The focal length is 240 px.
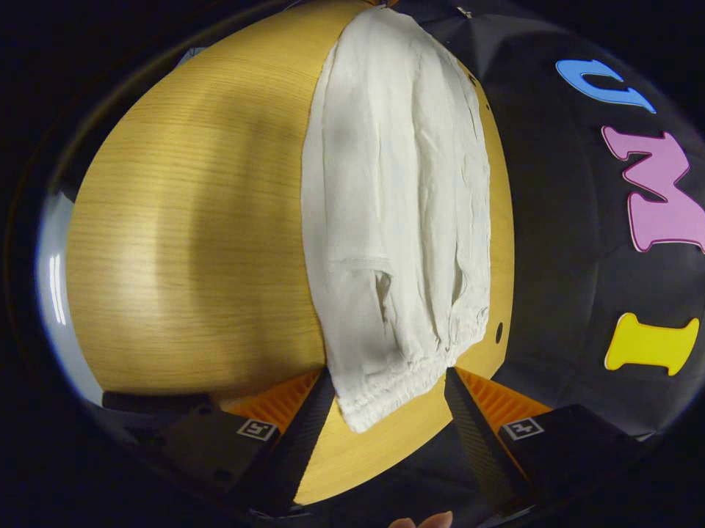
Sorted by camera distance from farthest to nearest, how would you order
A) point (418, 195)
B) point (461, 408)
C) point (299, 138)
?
point (418, 195) > point (299, 138) > point (461, 408)

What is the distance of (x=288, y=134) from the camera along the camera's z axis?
0.397ft

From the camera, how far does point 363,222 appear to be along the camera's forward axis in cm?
15.4

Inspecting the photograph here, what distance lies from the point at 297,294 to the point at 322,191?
0.238 feet

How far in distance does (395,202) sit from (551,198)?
64.0 centimetres

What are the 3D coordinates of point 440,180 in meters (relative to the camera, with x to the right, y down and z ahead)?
(0.087, -0.097, 0.214)

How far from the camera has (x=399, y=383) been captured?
18.8 centimetres

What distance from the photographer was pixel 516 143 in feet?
1.698

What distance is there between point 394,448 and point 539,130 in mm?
915

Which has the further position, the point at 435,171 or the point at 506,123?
the point at 506,123

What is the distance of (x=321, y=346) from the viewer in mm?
146

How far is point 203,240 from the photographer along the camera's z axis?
0.098 metres

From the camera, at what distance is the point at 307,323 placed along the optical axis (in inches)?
5.50

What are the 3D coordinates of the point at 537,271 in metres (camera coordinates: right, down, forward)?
(0.553, 0.023, 0.552)

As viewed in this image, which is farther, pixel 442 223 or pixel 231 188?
pixel 442 223

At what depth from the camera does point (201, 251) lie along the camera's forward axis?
0.321 ft

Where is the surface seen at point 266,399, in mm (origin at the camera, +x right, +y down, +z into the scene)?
(-46, 77, 96)

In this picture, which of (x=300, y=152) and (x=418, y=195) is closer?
(x=300, y=152)

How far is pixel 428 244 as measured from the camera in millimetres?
208

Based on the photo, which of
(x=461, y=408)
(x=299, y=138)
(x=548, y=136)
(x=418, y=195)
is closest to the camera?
(x=461, y=408)

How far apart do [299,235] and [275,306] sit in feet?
0.157

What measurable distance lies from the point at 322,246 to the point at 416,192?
4.54 inches

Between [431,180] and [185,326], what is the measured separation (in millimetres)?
235
